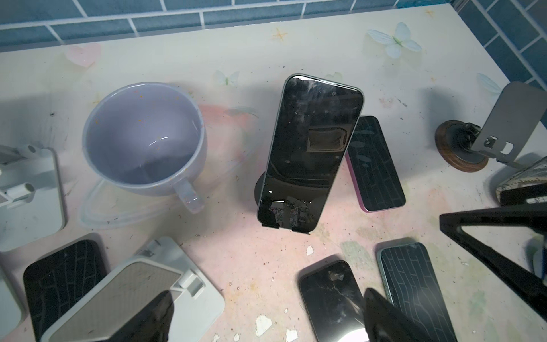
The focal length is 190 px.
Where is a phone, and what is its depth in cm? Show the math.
Location: (320, 107)
Opposite edges: (290, 229), (327, 80)
Size in pixels = √((327 − 290)² + (229 − 80)²) = 154 px
Physical size ≈ 14.5 cm
Distance = focal length × physical size / size in pixels = 190 × 14.5 / 154 = 17.9 cm
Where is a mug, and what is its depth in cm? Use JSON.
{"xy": [145, 138], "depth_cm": 25.6}
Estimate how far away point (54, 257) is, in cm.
21.8
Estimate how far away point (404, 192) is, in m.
0.300
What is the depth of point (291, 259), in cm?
25.3
